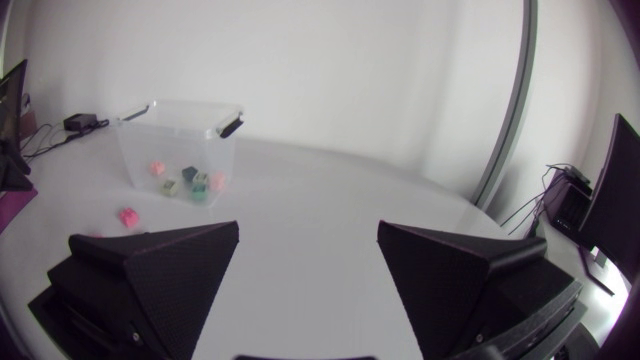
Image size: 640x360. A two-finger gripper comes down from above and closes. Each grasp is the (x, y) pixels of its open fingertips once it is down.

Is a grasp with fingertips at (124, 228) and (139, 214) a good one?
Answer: Yes

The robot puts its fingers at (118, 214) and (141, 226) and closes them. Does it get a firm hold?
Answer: Yes

